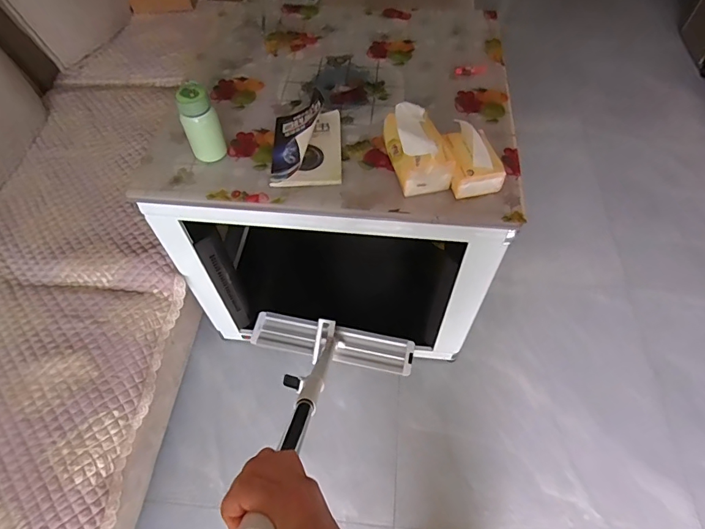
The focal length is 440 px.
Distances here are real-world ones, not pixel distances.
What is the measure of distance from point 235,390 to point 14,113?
1.105m

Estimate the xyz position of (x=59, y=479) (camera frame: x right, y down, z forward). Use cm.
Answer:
(-56.4, 41.3, 84.9)

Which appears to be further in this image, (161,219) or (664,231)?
(664,231)

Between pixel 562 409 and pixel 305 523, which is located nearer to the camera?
pixel 305 523

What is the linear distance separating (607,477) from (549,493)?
17.3 centimetres

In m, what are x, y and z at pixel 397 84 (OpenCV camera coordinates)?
(0.110, -0.442, 1.081)

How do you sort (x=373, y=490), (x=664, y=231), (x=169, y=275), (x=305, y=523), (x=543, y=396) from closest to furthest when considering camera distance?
(x=305, y=523) → (x=169, y=275) → (x=373, y=490) → (x=543, y=396) → (x=664, y=231)

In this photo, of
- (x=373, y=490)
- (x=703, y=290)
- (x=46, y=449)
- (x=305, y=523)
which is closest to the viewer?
(x=305, y=523)

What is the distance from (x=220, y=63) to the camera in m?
1.170

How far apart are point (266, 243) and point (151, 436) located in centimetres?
81.3

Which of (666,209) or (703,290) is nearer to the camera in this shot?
(703,290)

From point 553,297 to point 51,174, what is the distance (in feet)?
5.440

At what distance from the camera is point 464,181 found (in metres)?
0.834

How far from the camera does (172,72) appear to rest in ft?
5.282

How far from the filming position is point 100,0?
1.757 m

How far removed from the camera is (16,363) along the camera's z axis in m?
0.980

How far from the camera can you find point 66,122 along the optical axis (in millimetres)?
1475

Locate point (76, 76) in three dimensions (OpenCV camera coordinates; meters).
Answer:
(-1.056, -0.721, 1.690)

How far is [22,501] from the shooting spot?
2.712ft

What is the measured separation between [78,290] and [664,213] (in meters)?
2.129

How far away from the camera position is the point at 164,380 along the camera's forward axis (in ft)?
3.988

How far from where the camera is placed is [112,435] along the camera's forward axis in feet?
2.978

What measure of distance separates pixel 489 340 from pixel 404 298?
1.430 feet
